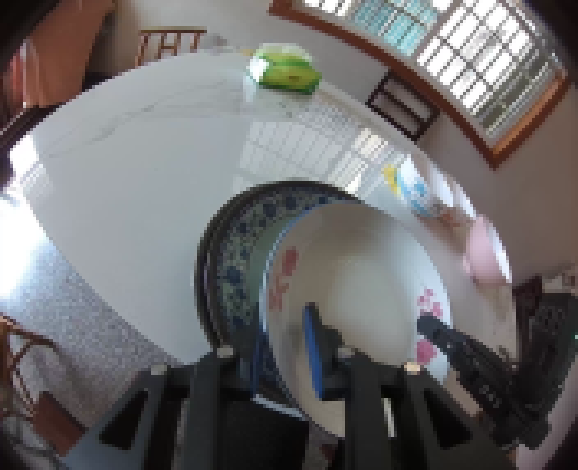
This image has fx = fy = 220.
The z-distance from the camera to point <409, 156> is 277 mm.
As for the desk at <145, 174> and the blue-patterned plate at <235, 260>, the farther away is the desk.
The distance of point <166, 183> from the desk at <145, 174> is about 28 mm.
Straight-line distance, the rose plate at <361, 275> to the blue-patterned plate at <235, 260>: 98 mm.
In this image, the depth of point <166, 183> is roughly 182 mm.
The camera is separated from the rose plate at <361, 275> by 168 mm.
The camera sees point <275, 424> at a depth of 235 mm.
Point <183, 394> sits 63 mm from the camera.
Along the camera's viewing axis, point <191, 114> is 239 mm out.
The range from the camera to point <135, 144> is 187 mm.
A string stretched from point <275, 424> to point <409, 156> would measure 433 mm.
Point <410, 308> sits 176 mm from the camera.
